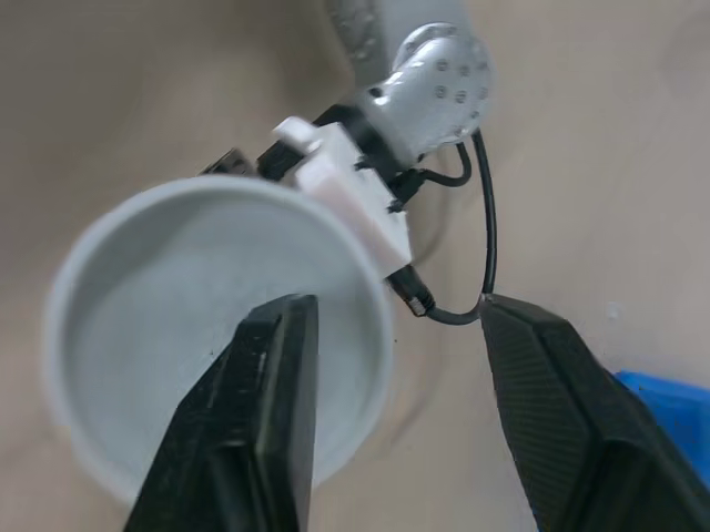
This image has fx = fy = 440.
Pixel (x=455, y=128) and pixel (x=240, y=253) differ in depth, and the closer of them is pixel (x=240, y=253).
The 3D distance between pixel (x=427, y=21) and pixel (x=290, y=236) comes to 0.134 meters.
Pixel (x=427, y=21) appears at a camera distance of 0.185 meters.
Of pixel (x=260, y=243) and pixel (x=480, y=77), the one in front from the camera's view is pixel (x=260, y=243).
